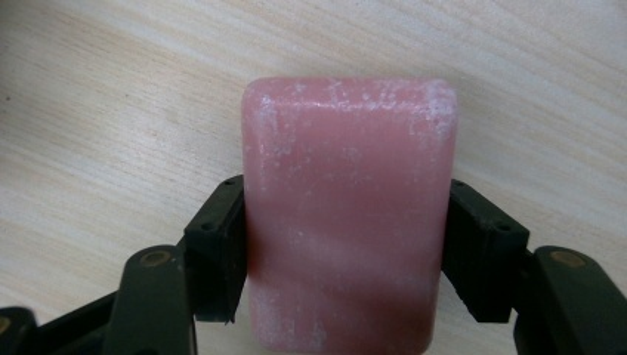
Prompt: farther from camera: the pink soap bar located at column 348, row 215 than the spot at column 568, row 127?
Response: No

